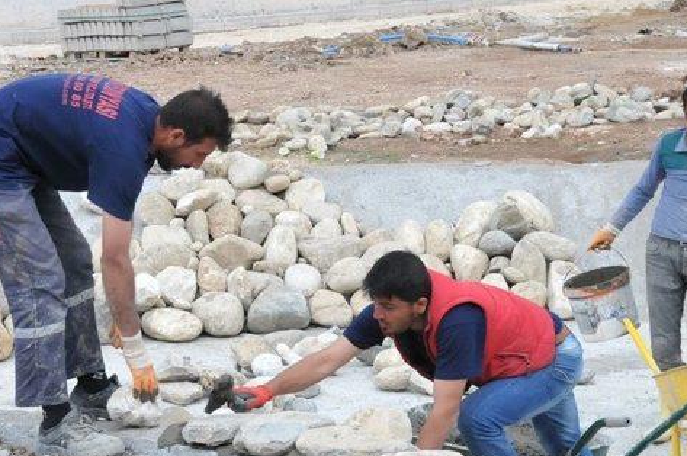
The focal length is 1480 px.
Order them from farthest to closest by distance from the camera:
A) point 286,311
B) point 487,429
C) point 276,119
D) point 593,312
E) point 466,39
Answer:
point 466,39, point 276,119, point 286,311, point 593,312, point 487,429

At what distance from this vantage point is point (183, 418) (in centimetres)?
604

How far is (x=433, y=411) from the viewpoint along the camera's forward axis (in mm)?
5080

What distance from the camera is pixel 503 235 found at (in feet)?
30.5

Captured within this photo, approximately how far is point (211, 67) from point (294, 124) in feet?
17.5

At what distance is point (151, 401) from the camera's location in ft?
18.6

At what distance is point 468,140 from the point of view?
11.5 metres

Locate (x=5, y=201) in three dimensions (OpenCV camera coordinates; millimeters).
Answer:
(-1262, -100, 5493)

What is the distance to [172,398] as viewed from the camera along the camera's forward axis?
23.0 ft

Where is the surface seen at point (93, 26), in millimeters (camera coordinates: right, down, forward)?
(-3116, -2509, 18406)

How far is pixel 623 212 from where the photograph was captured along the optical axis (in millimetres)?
6768

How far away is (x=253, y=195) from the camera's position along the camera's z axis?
32.6ft

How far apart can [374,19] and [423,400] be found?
16905mm

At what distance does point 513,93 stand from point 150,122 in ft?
29.1

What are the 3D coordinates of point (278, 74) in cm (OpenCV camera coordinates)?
(-72, -168, 1617)

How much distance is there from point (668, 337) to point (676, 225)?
1.76 ft

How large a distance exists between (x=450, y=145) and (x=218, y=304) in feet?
10.8

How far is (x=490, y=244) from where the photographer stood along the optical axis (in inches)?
366

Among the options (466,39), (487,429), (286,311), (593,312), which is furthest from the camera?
(466,39)

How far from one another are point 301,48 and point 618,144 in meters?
8.14

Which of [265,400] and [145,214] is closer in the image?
[265,400]

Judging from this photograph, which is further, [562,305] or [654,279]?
[562,305]

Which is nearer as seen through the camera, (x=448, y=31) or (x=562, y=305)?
(x=562, y=305)
